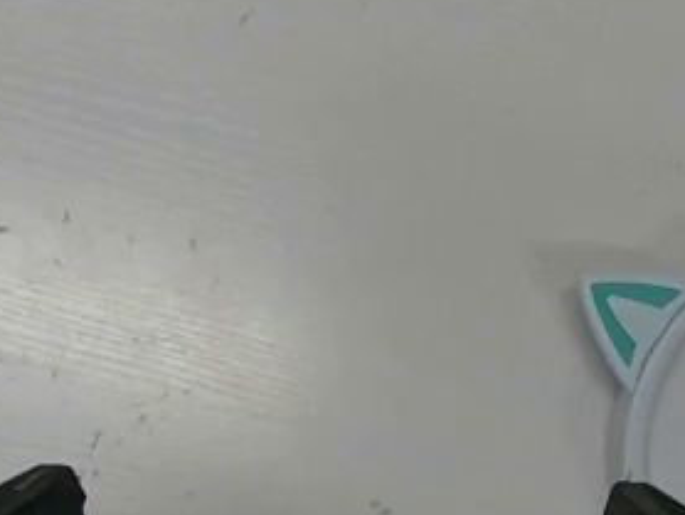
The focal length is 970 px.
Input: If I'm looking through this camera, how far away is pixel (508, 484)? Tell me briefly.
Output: The depth is 39.7cm.
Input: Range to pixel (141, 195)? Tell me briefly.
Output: 40.2cm, roughly.
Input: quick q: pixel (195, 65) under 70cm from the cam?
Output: yes
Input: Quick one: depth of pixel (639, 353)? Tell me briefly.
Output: 38.8cm from the camera.
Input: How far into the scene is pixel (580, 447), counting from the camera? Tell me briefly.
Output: Roughly 40.3cm from the viewpoint.
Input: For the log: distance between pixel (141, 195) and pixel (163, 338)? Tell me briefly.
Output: Looks like 5.9cm.
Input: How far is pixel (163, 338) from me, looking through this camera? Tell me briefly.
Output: Approximately 39.3cm.
